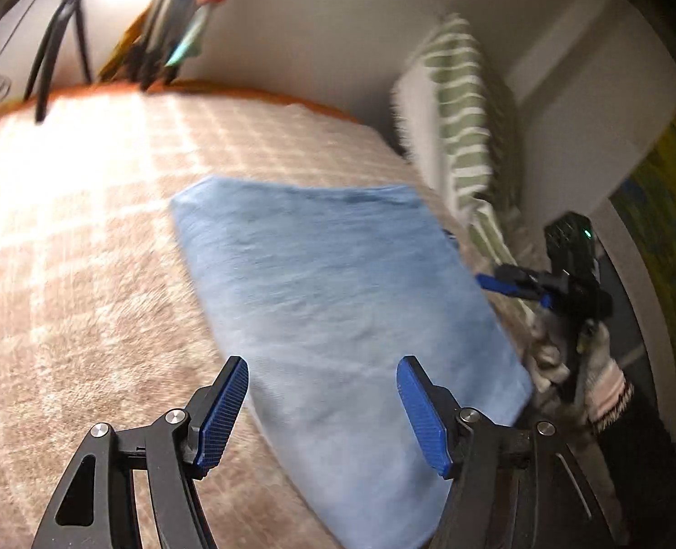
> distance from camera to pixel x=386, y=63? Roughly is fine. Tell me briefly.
Roughly 51 centimetres from the viewpoint.
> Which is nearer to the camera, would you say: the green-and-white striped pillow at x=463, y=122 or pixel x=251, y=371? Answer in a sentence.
Pixel x=251, y=371 is in front.
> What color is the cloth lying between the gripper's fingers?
Light blue
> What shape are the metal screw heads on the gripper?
Round
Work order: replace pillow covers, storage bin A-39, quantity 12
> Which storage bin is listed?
A-39
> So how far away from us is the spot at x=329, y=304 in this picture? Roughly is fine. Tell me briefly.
20 centimetres or so.
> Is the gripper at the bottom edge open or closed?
Open
